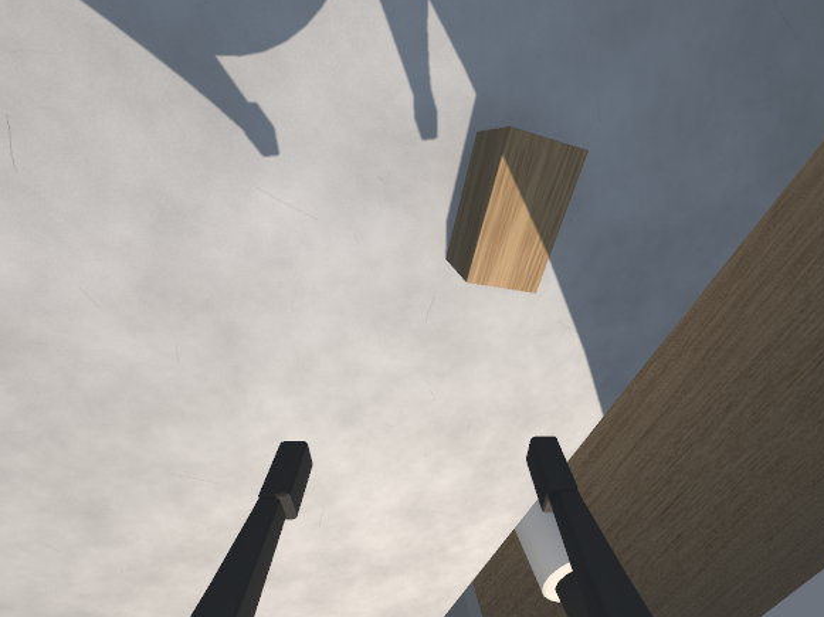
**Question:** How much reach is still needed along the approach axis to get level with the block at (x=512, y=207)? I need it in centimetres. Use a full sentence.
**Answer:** Only counting the approach direction, the block at (x=512, y=207) is forward of the fingertip plane by 10.8 centimetres.

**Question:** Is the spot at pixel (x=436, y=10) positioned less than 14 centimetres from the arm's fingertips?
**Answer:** No.

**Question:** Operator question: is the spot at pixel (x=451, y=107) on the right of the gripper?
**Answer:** Yes.

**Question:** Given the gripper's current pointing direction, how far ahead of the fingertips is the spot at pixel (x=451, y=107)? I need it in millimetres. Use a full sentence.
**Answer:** To be level with the spot at pixel (x=451, y=107), the gripper must still advance 153 millimetres.

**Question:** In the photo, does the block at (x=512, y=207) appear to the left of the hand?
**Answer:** No.

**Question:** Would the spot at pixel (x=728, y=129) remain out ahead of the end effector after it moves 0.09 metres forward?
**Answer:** Yes.

